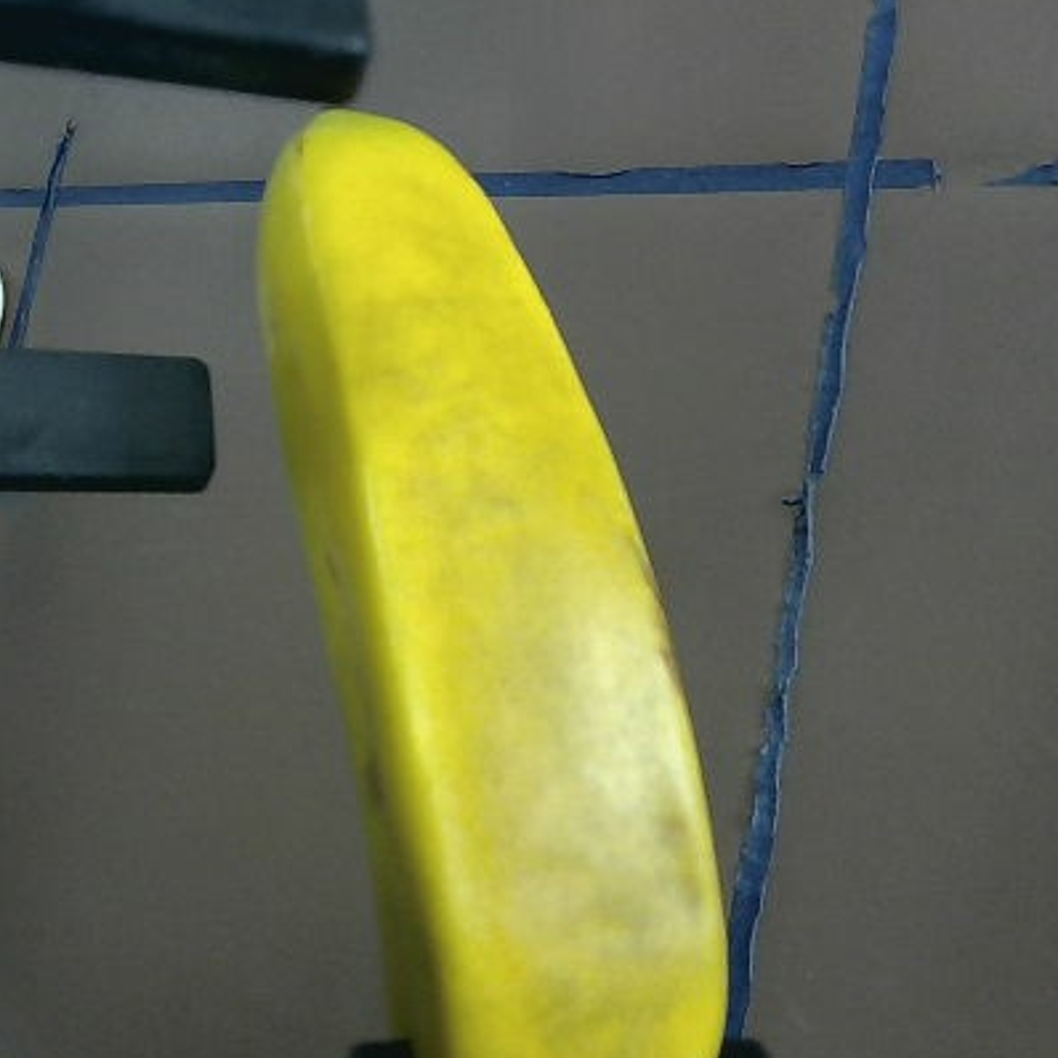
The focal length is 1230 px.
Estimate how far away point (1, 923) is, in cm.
53.5
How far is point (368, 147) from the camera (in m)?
0.167
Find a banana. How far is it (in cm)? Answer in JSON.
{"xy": [532, 798], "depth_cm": 13.1}
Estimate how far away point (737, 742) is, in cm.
39.1
